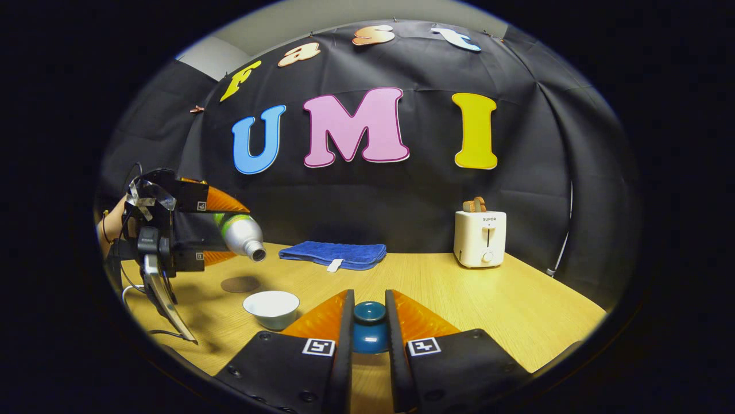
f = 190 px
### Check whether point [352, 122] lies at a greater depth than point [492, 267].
yes

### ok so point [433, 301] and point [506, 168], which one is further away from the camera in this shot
point [506, 168]

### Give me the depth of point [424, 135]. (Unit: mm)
approx. 543 mm

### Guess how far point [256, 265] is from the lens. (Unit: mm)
approx. 507 mm

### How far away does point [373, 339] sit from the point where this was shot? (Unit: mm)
approx. 86 mm

